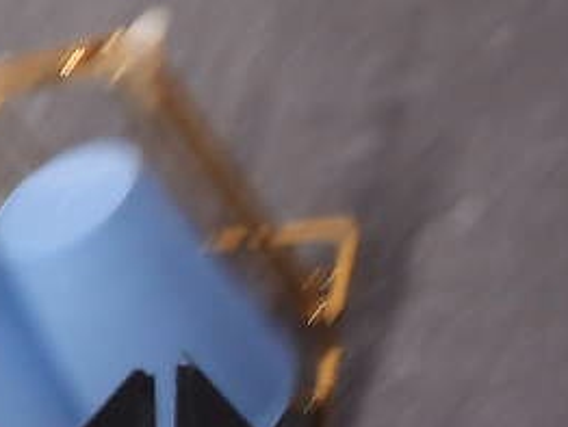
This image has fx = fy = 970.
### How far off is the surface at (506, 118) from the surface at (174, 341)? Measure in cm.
Best guess: 21.3 centimetres.

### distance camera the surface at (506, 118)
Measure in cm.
46.5 centimetres.

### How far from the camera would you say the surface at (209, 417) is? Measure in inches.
Its depth is about 4.2 inches.

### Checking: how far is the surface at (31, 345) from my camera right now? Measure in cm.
Looks like 36.5 centimetres.

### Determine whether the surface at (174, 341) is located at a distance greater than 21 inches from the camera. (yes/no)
No.

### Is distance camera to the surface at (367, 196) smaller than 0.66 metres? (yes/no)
Yes.

